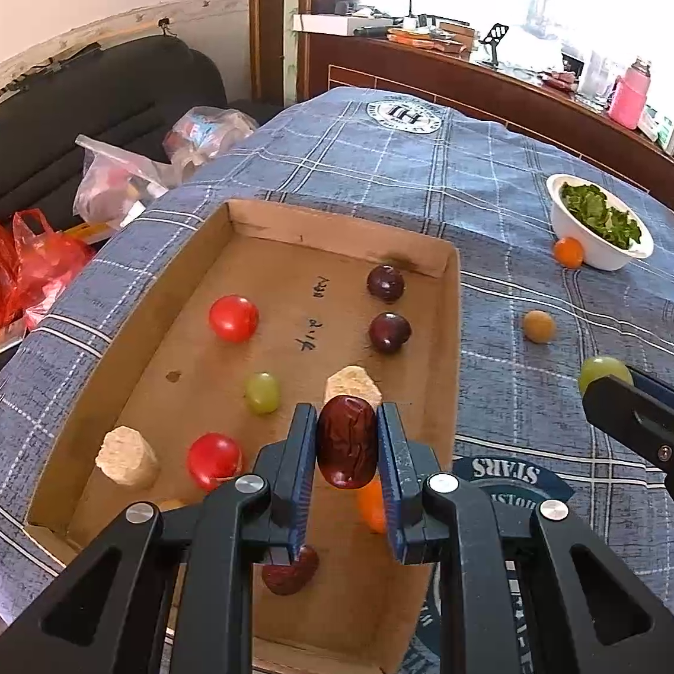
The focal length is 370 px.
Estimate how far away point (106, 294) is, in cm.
25.6
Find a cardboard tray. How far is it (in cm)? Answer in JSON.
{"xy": [166, 379], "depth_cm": 22.5}
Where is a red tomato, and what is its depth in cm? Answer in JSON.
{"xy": [232, 317], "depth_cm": 23.1}
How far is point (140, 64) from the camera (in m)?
0.773
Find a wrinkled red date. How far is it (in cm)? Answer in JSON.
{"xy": [348, 450], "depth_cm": 10.8}
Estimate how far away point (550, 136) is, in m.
0.676
